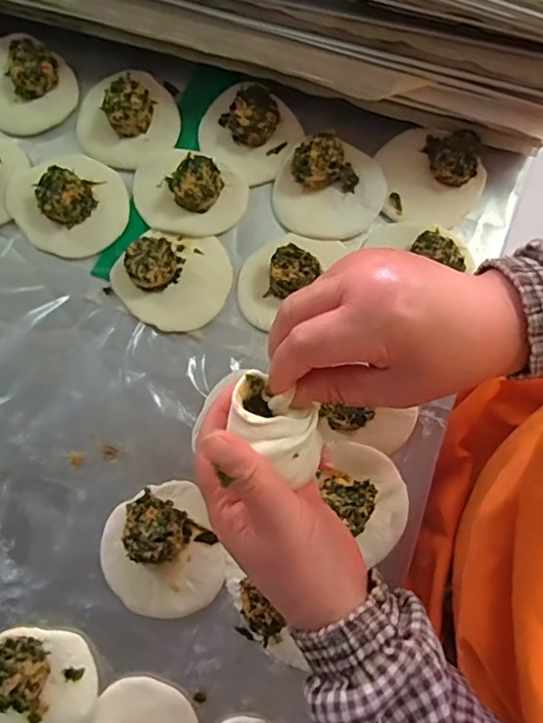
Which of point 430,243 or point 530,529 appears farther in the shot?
point 430,243

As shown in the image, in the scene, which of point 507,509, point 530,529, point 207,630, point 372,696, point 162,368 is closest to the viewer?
point 372,696

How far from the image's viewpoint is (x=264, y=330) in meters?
0.442

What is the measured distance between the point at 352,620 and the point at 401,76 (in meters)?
0.383

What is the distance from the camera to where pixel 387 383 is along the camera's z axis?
25.8 cm

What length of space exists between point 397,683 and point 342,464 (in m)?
0.179

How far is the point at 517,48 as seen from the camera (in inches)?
15.85

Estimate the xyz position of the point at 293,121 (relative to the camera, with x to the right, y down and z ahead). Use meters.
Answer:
(0.019, -0.210, 0.479)

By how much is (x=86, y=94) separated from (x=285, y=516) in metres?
0.420

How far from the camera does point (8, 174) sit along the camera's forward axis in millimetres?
468

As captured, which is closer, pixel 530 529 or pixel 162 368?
pixel 530 529

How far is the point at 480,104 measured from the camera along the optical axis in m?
0.421

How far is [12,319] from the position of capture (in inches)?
17.79

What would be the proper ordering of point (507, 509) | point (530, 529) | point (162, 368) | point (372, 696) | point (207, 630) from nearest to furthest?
point (372, 696) < point (530, 529) < point (507, 509) < point (207, 630) < point (162, 368)

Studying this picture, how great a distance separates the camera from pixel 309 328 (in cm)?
24.2

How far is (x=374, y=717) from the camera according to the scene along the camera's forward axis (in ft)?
0.792

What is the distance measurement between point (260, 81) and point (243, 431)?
0.342 meters

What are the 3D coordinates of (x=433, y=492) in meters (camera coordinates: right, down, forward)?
(0.137, 0.110, 0.460)

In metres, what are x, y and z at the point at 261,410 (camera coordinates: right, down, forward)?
(-0.005, 0.025, 0.277)

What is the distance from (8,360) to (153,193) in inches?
7.20

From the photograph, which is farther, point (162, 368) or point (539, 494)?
point (162, 368)

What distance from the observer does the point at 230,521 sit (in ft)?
0.884

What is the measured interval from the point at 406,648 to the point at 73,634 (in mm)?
263
